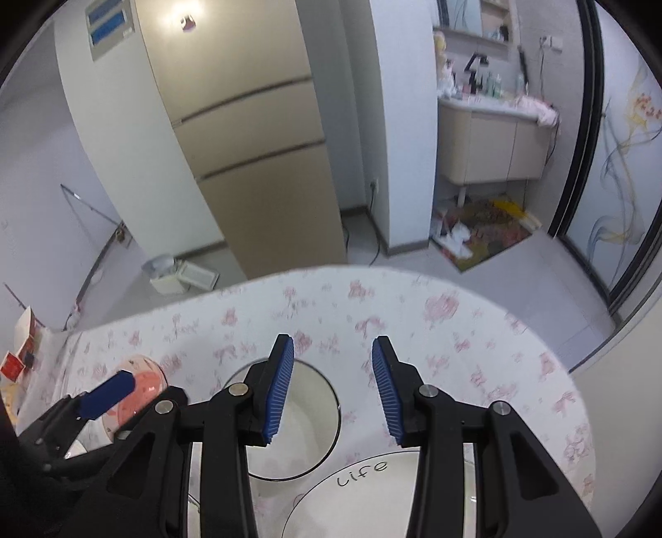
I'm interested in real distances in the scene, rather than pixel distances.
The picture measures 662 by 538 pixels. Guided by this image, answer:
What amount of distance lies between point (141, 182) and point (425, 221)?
173.4cm

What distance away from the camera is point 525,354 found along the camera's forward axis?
0.235m

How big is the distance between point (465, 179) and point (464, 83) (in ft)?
2.099

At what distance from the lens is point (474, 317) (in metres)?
0.287

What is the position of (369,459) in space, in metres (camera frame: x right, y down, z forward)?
(0.034, 0.159, 0.177)

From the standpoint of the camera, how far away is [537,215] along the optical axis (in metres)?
1.374

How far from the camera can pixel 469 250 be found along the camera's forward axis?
4.338ft

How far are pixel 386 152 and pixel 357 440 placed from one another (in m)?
1.029

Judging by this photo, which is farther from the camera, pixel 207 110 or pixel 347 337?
pixel 207 110

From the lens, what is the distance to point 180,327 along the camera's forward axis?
0.347 meters

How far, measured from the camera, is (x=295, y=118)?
2.438 feet

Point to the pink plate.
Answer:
[145,385]

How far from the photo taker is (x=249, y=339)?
319 millimetres

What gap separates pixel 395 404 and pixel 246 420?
48mm

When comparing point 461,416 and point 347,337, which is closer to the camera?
point 461,416

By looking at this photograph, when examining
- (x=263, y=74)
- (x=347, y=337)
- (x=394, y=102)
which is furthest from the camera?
(x=394, y=102)

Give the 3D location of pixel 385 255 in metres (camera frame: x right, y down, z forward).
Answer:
(0.312, -0.118, 1.400)

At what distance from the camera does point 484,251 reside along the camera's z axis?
130.1 cm
